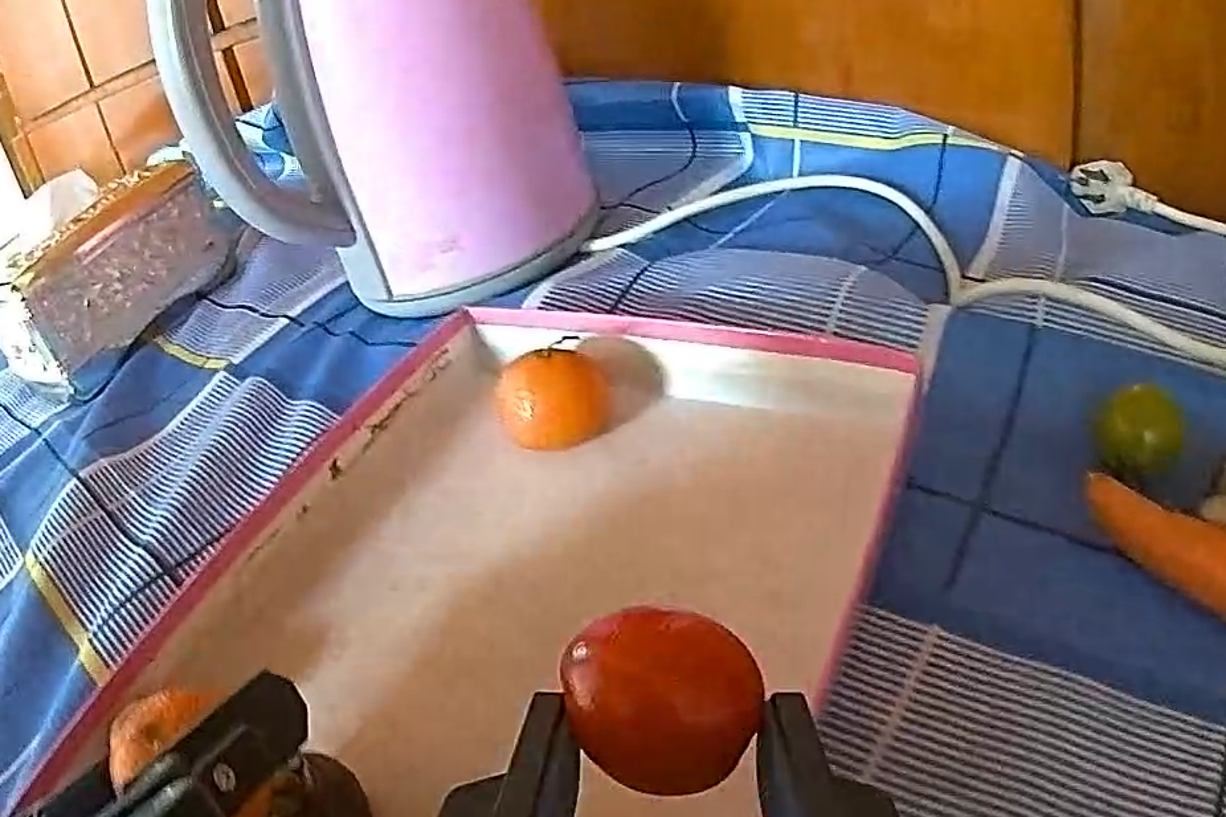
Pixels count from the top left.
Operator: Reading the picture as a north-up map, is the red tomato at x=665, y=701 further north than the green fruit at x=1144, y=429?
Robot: No
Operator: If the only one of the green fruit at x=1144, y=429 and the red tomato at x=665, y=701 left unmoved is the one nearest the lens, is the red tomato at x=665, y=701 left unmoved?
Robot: Yes
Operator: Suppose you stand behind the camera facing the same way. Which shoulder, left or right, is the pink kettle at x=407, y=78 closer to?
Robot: Left
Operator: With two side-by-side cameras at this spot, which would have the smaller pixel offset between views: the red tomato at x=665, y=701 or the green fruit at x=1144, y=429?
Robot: The green fruit
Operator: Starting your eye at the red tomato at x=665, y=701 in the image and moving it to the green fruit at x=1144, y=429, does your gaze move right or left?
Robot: Right
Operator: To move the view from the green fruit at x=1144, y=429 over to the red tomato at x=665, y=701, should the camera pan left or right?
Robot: Left
